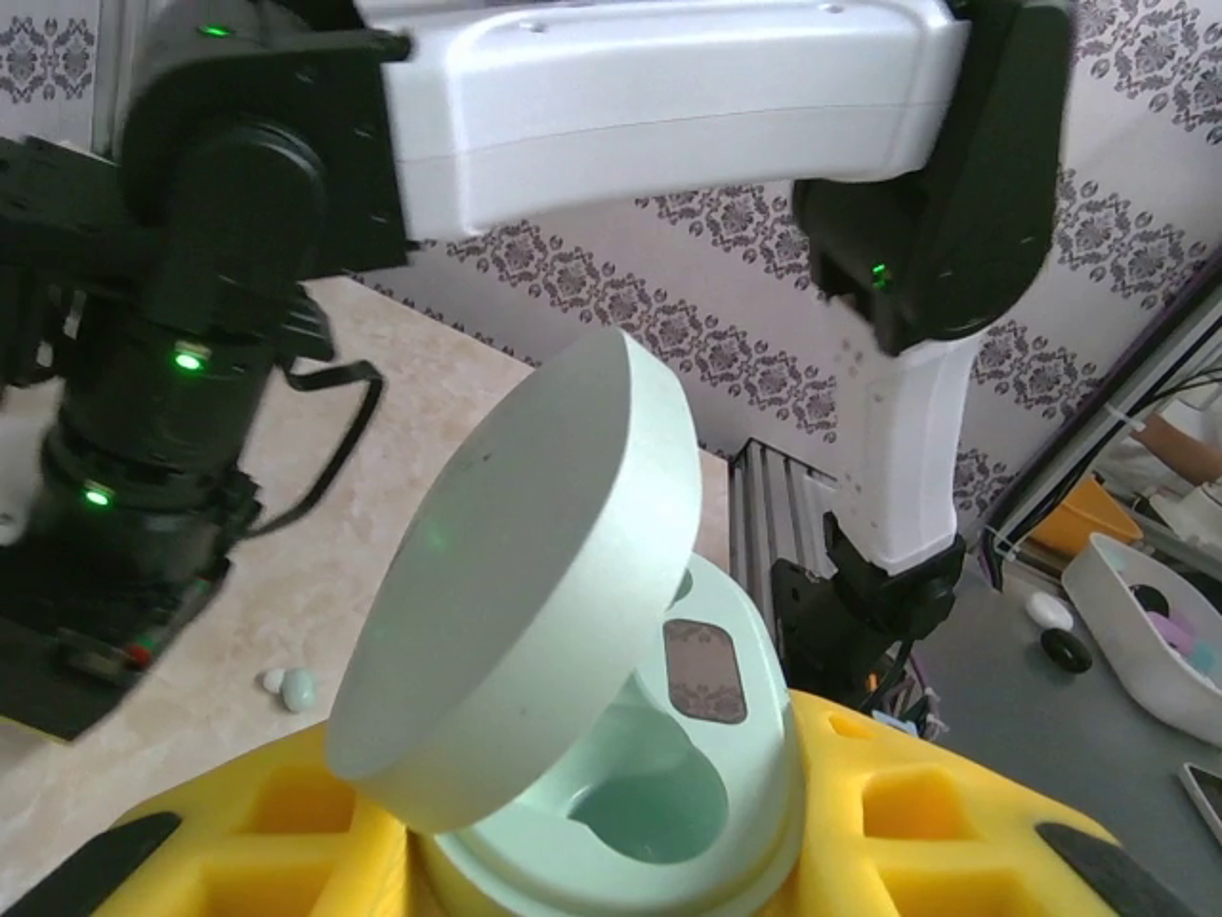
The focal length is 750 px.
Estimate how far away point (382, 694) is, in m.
0.069
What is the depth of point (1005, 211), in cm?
26.5
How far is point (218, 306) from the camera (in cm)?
19.4
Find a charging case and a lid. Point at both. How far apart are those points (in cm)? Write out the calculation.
Charging case: at (562, 702), depth ≈ 5.7 cm
Lid: at (531, 581), depth ≈ 6.0 cm
Difference across the image ≈ 0.9 cm
Depth difference = 6.0 − 5.7 = 0.3 cm
Distance = √(difference across the image² + depth difference²) = √(0.9² + 0.3²) = 0.9 cm
